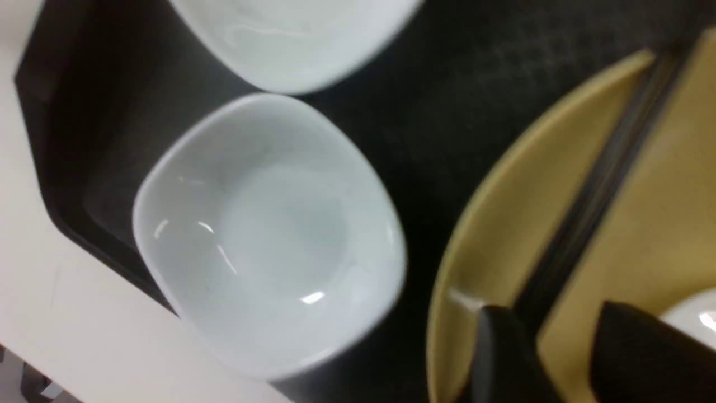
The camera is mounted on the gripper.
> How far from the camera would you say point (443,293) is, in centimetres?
17.6 cm
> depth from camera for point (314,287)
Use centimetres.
26.1 cm
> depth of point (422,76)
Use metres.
0.238 m
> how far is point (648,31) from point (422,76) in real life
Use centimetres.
9.7 cm
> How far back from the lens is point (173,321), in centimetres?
29.9 cm
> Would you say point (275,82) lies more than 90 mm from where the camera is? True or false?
True
